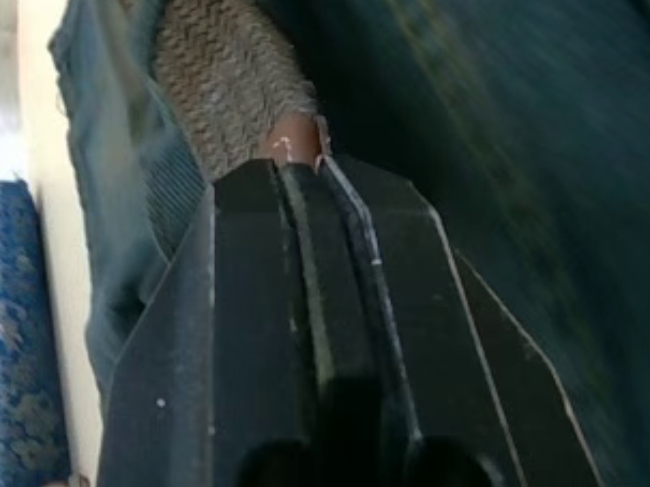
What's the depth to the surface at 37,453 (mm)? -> 617 millimeters
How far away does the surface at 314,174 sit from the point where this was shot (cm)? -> 8.3 centimeters
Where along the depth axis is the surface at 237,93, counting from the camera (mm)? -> 122 millimeters
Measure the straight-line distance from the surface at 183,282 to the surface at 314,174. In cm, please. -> 2.1 centimeters
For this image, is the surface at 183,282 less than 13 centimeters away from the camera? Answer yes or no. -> Yes
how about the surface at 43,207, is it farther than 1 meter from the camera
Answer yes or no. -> No
